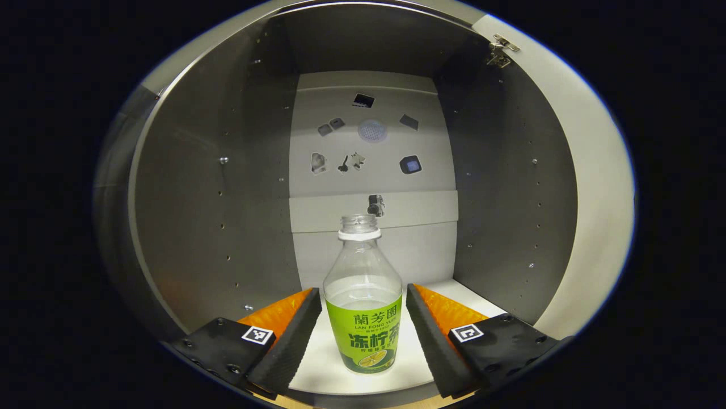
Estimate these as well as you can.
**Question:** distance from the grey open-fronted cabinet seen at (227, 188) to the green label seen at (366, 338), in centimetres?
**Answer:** Looks like 19.0cm.

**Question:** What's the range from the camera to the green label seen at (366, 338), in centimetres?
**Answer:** Close to 10.3cm.

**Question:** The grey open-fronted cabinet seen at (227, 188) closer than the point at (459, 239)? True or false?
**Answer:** true

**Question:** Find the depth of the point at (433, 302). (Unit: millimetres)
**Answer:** I'd say 110mm.

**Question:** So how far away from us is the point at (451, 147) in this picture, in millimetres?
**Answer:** Depth: 353mm.

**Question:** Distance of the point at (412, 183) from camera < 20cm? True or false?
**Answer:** false

